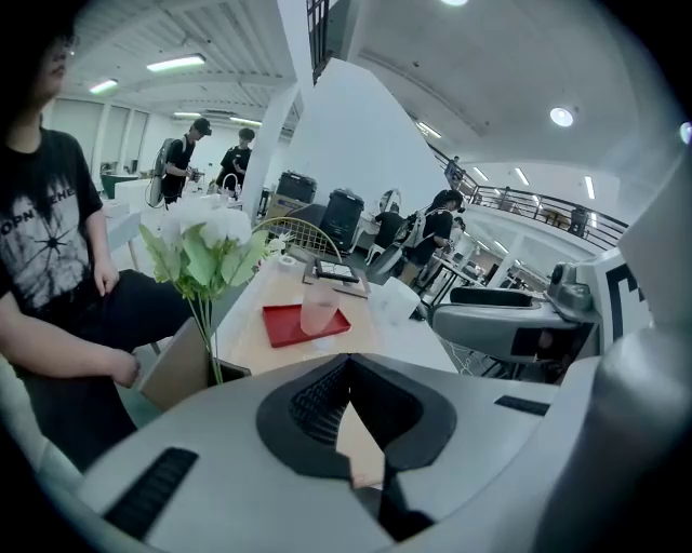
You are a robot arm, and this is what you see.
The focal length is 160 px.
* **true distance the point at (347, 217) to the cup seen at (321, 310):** 2.50 m.
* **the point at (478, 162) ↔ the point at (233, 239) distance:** 6.12 m.
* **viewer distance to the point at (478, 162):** 3.43 m.
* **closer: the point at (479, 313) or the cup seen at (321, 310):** The point at (479, 313).
